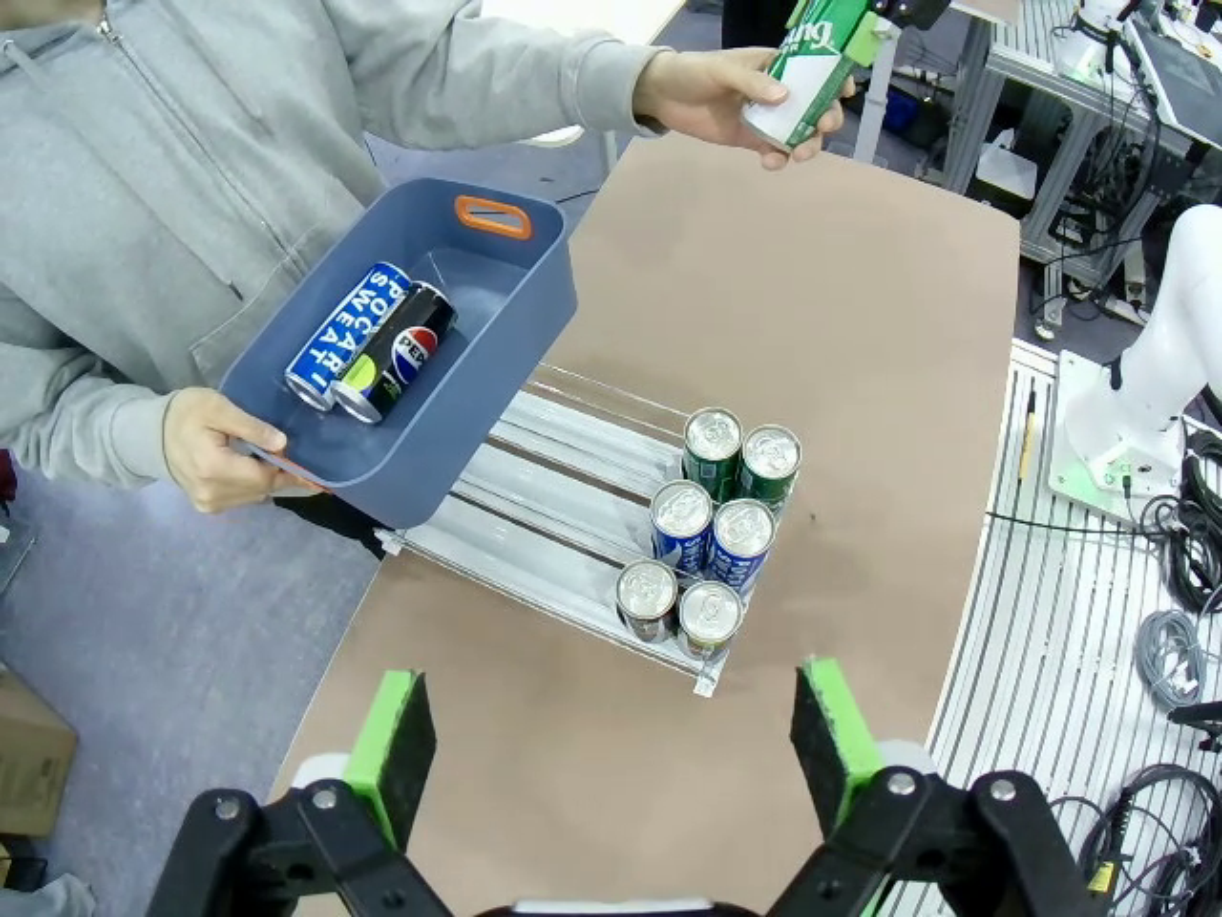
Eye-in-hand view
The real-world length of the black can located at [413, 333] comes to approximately 121 millimetres.
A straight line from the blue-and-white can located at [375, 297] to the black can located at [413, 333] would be 57 millimetres long.
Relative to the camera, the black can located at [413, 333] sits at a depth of 525 millimetres.
